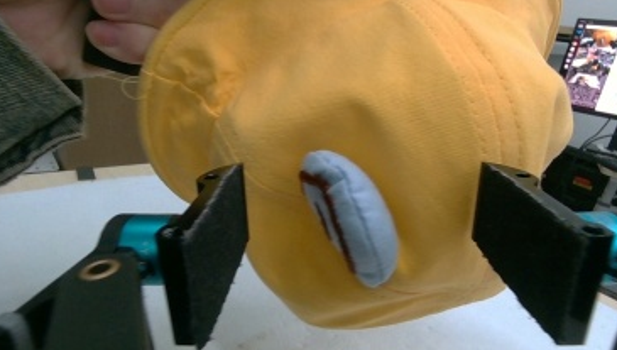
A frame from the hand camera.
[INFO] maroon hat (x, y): no maroon hat visible
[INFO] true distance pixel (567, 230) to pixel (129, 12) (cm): 16.8
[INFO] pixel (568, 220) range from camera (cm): 6.7
